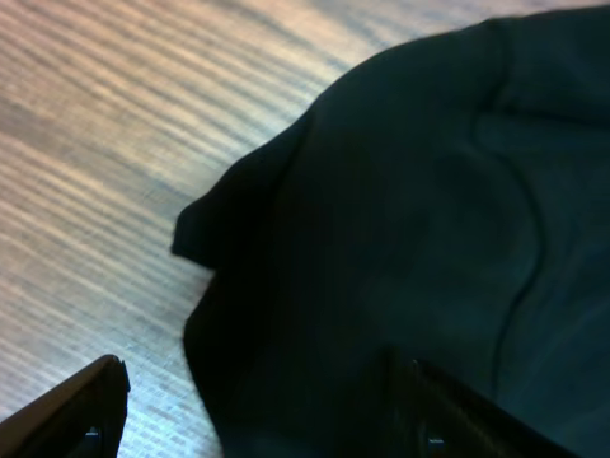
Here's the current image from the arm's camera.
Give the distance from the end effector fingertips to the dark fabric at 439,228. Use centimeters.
7.6 cm.

